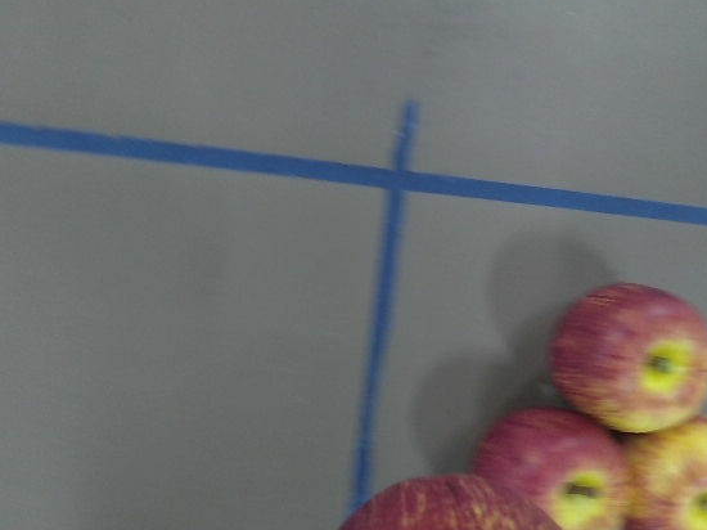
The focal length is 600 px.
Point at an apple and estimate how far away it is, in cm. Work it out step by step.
Location: (553, 456)
Edge pixels: (498, 420), (624, 513)
Size in pixels = √((624 − 498)² + (513 − 420)²) = 157 px
Real size ≈ 7.0 cm
Depth = focal length × real size / size in pixels = 600 × 7.0 / 157 = 26.8 cm
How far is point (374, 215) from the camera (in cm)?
29.6
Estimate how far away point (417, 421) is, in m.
0.308
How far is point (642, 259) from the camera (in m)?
0.327
